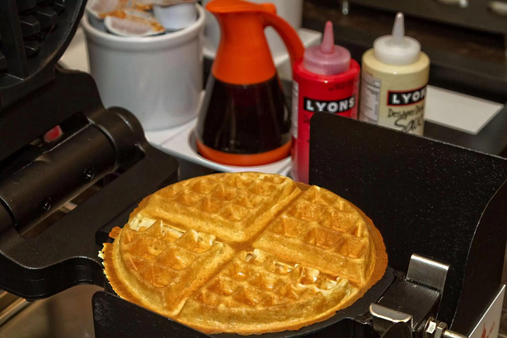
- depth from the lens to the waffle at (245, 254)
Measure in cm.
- 81.4 centimetres
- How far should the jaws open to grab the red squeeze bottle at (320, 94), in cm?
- 6.3 centimetres
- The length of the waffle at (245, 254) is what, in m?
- 0.226 metres
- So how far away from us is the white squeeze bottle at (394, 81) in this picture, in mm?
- 973 millimetres
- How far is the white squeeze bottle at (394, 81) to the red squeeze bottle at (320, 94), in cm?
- 7.2 centimetres
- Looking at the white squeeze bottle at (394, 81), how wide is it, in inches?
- 2.5 inches
